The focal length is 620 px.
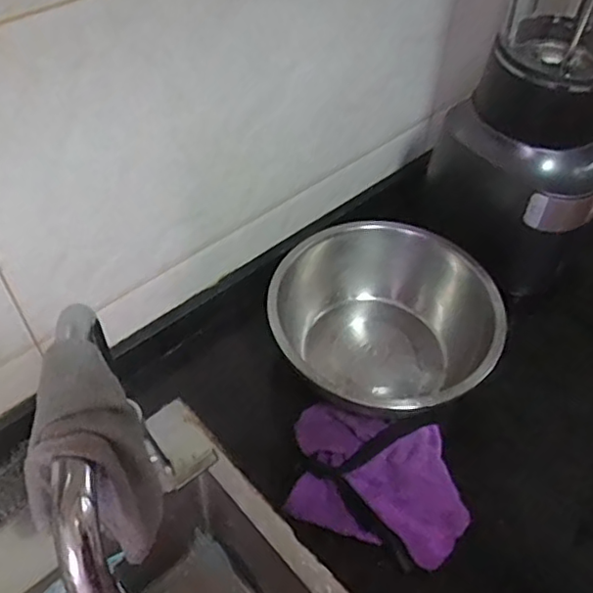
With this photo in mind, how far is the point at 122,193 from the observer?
1.886 ft

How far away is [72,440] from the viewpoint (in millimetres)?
340

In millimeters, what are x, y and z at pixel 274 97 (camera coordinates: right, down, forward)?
(-23, -204, 637)

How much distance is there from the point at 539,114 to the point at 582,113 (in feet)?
0.145

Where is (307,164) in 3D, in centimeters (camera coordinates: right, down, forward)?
(1.3, -15.3, 72.3)

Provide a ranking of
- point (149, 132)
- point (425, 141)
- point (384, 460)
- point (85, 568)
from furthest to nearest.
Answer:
point (425, 141) > point (384, 460) > point (149, 132) > point (85, 568)

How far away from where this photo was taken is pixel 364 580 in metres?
0.585

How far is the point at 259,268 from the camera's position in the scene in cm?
77.6

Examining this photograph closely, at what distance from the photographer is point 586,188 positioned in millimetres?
719

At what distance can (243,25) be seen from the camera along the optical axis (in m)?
0.560

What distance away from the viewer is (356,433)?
65.3 centimetres

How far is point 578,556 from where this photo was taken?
65.7cm

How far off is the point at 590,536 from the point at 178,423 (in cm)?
45.7

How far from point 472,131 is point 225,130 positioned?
29.0 centimetres

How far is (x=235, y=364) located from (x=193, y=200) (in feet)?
0.751

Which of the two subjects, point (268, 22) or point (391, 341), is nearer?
point (268, 22)

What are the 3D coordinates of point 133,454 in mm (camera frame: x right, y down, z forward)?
(-100, 97, 380)

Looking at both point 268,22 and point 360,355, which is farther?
point 360,355

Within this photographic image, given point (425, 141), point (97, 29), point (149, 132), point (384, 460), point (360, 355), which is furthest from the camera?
point (425, 141)

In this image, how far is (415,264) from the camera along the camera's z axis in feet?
2.531

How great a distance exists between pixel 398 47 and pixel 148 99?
1.127ft

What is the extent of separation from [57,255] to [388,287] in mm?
400

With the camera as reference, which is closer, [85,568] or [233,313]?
[85,568]
